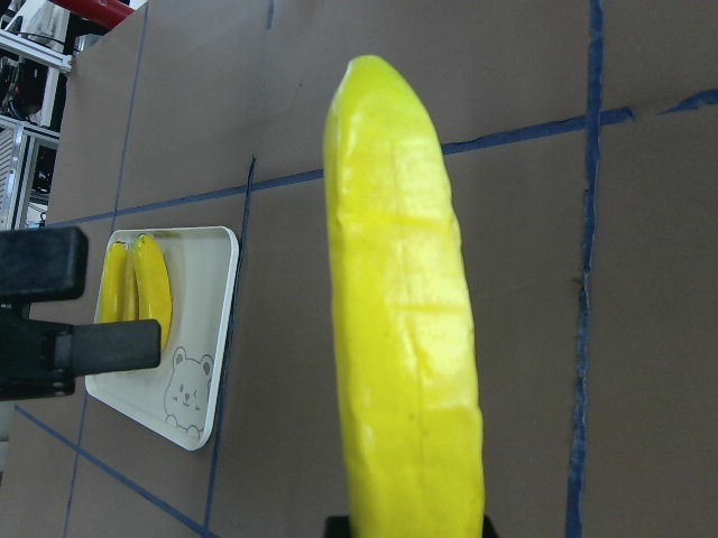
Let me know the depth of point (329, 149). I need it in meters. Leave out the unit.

0.126

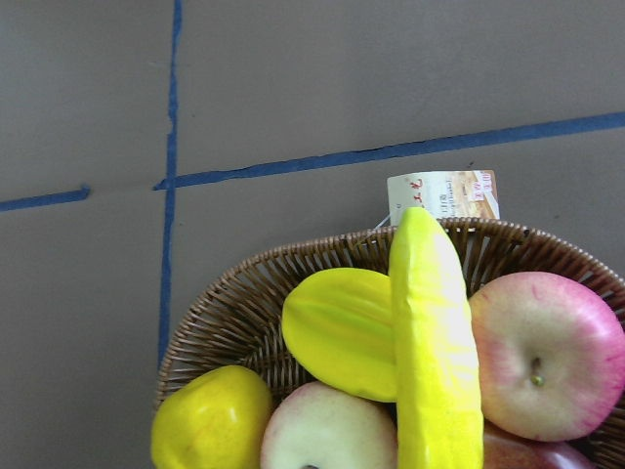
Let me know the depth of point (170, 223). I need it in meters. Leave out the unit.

0.382

